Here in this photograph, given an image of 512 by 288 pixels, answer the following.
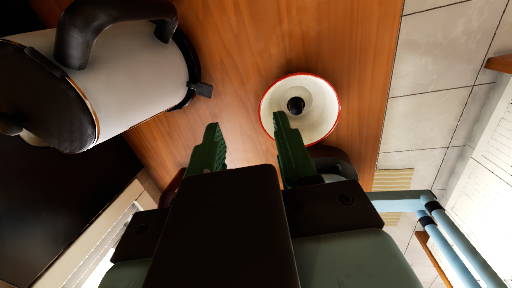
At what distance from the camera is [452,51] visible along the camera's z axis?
1003 millimetres

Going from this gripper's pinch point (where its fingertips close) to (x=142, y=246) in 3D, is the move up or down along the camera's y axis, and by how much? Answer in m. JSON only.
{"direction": "down", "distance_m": 0.049}

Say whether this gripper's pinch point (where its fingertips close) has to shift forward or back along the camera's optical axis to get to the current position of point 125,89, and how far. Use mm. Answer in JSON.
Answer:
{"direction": "forward", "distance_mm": 56}

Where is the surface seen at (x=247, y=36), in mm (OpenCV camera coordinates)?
(-15, -186, 312)

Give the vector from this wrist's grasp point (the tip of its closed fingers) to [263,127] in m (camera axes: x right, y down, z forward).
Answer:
(0.020, -0.018, 0.171)

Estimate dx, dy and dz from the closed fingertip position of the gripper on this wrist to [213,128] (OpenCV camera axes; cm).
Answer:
(-2.7, 0.0, -1.5)

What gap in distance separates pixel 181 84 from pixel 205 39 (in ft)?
0.30

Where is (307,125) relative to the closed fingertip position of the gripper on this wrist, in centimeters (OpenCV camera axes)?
(11.1, -2.6, 20.7)

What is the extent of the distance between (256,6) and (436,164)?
6.029 feet

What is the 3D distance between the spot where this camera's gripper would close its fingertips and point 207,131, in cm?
3.6

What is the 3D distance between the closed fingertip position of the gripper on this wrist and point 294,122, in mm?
234

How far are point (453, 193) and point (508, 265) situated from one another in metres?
0.46

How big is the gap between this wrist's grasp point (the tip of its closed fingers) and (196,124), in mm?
302

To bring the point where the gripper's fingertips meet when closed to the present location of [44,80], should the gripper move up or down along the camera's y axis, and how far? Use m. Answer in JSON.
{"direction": "up", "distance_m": 0.044}

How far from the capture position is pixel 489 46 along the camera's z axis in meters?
0.97

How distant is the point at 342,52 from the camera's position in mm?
306

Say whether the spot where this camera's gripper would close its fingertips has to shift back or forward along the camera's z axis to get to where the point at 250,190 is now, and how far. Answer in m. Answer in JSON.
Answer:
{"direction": "back", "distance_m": 0.109}

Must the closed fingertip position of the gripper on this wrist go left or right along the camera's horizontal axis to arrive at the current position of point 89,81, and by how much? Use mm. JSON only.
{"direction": "left", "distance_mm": 160}

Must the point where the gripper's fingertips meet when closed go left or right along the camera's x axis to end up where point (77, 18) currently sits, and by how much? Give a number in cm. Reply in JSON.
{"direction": "left", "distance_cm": 13.5}

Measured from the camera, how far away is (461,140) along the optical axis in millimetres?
1274
